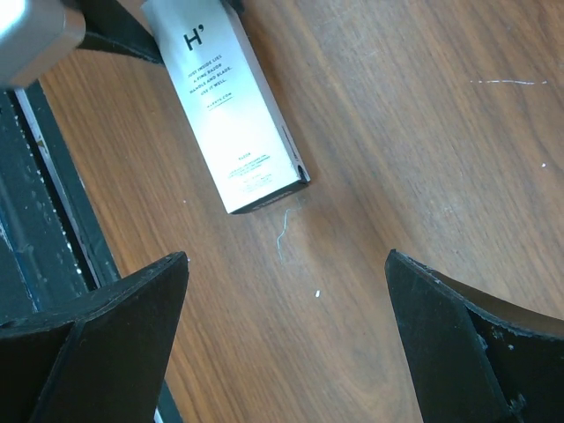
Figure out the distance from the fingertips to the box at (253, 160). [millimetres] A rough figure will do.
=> 102 mm
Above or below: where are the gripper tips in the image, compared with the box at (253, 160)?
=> below
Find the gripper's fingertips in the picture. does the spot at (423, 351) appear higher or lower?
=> lower
